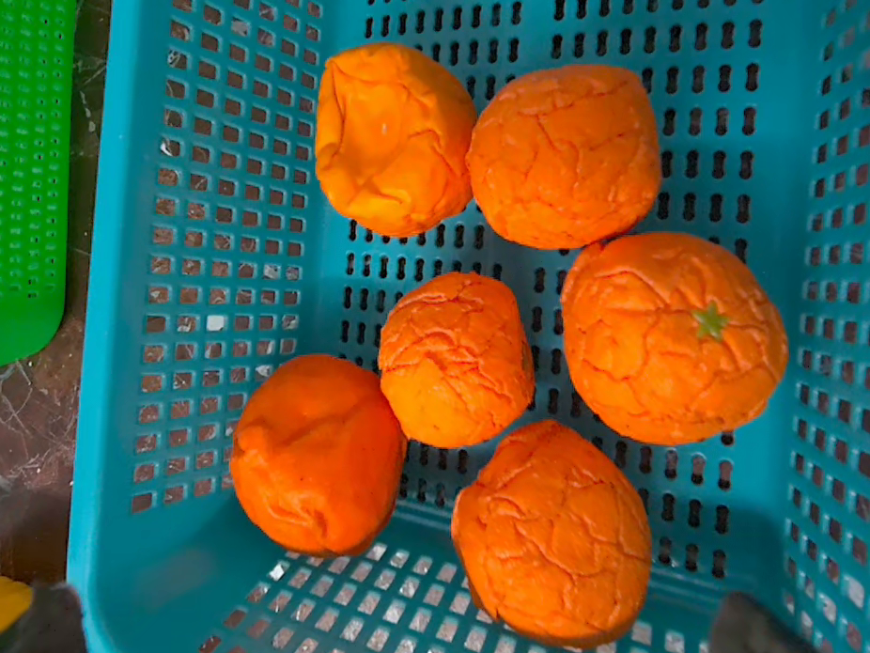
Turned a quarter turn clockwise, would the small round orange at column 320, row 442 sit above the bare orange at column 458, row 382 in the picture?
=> yes
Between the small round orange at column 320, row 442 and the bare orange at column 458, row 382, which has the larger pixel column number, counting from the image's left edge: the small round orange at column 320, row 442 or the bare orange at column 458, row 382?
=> the bare orange
